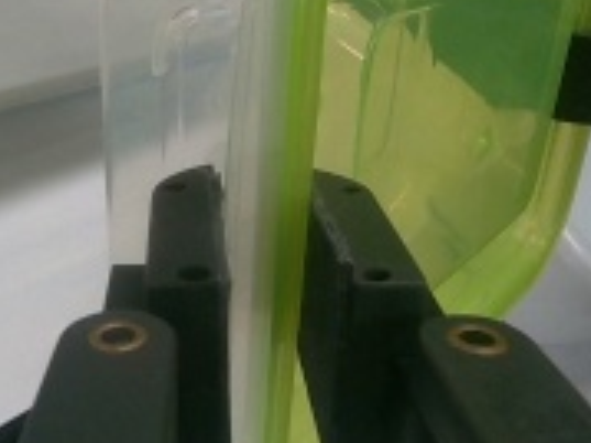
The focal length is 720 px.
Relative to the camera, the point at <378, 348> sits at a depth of 8.6 centimeters.
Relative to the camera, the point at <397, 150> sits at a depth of 19.3 centimeters.
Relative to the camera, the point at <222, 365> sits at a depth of 8.3 centimeters.
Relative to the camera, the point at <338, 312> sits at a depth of 8.6 centimeters.
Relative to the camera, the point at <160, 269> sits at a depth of 8.3 centimeters.
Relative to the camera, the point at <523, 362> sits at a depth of 7.6 centimeters.
